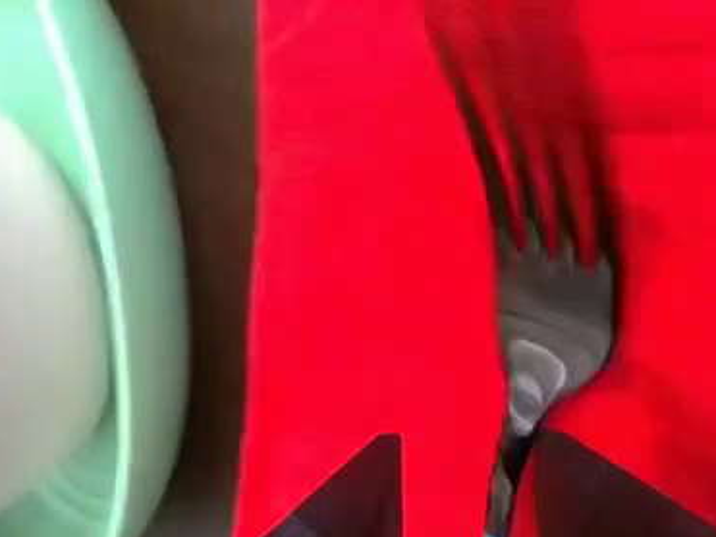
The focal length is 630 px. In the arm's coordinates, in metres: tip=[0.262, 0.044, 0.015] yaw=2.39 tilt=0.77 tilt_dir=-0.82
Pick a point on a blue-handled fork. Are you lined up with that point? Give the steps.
Blue-handled fork: at (535, 387)
Where the gripper would land if it went straight down: (512, 429)
Gap right in the picture ≈ 0.005 m
Gap up in the picture ≈ 0.011 m
Picture right, in the arm's axes = (cos(yaw), sin(yaw)) = (cos(2.39), sin(2.39)) = (-0.731, 0.683)
Picture up, in the arm's axes = (-sin(yaw), cos(yaw)) = (-0.683, -0.731)
Move = gap right × picture right + gap up × picture up = 0.005 × (-0.731, 0.683) + 0.011 × (-0.683, -0.731) = (-0.011, -0.005) m
New position = tip + move = (0.262, 0.044) + (-0.011, -0.005) = (0.251, 0.039) m
Distance to move = √((-0.011)² + (-0.005)²) = 0.012 m
Lined up (within 0.02 m)? 0.012 < 0.02, so yes
